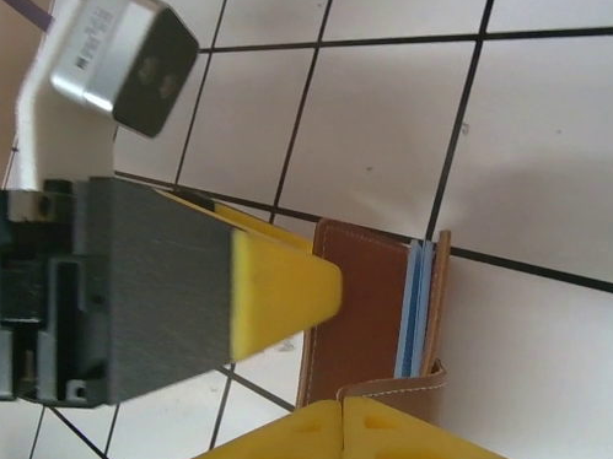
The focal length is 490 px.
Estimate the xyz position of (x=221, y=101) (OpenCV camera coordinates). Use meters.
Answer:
(-0.057, -0.086, 0.334)

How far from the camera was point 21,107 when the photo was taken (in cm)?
15.6

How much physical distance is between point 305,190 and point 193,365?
0.160 m

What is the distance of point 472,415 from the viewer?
0.195 m

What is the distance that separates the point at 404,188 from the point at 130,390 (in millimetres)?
155

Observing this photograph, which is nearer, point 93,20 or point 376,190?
point 93,20

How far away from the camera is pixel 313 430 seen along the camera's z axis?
0.077 metres

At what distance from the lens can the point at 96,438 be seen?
0.358 m

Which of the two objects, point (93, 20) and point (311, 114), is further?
point (311, 114)

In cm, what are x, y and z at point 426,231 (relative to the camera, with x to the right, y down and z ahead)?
(5.6, 0.1, 22.2)

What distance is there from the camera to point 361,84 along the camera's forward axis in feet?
0.858

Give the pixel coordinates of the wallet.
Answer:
[364,303]

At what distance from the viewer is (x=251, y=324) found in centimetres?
12.9

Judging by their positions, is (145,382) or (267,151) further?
(267,151)

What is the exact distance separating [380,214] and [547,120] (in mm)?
85

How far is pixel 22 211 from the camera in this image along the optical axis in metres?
0.140

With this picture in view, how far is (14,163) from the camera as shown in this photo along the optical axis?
54.4 cm

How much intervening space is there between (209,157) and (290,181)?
0.077 m
